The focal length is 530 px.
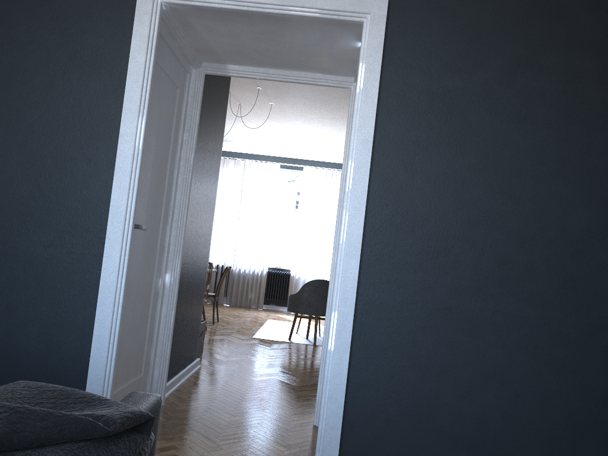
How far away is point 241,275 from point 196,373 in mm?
5620

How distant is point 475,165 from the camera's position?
95.4 inches

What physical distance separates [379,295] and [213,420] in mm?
1459

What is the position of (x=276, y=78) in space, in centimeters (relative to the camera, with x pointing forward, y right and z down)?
(343, -18, -103)

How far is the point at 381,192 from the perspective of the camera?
2.43m

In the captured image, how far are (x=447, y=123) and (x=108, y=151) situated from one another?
159 cm

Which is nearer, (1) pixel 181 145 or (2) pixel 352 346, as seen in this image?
(2) pixel 352 346

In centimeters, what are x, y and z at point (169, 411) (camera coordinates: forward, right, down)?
(327, -83, 108)

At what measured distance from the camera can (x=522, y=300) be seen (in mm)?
2390

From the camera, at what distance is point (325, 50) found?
3.01 meters

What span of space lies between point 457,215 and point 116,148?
162 centimetres

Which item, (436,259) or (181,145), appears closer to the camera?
(436,259)

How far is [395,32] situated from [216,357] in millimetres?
3557

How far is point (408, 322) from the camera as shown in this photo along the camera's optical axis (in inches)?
94.5

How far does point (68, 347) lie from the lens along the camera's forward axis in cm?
244

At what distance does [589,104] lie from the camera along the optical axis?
95.3 inches

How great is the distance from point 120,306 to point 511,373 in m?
1.81

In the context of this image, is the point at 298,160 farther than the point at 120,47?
Yes

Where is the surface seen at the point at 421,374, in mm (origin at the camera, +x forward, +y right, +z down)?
(2388, 532, 626)

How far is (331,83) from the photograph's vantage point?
135 inches

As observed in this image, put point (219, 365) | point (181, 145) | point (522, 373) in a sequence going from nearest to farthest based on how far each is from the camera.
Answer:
point (522, 373) < point (181, 145) < point (219, 365)

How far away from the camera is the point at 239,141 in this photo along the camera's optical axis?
9433 millimetres

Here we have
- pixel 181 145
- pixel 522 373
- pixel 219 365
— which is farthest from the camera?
pixel 219 365
